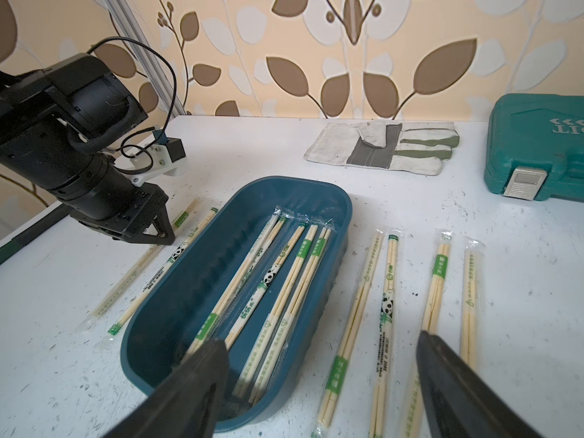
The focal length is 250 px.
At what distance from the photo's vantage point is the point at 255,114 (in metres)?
0.665

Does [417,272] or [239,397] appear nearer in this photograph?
[239,397]

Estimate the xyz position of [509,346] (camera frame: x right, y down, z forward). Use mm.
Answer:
(192, 106, 199)

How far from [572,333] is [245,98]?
0.700 metres

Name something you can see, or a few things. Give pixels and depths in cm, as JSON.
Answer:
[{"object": "storage box", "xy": [332, 198], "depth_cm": 31.0}]

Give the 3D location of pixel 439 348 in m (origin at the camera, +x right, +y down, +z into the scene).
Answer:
(0.052, 0.042, 0.082)

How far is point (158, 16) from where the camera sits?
24.21 inches

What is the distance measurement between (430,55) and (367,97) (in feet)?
0.430

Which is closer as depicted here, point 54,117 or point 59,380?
point 54,117

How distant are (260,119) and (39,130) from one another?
448 millimetres

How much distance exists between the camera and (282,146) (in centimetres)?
51.9

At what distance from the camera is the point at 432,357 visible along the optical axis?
0.081 metres

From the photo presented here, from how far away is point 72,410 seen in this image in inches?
10.77

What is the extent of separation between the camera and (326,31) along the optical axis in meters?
0.465

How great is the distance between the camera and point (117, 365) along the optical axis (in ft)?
0.959

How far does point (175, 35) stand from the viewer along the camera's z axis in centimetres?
62.7

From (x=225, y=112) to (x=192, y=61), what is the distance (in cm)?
13.0

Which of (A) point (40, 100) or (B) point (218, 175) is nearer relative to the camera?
(A) point (40, 100)
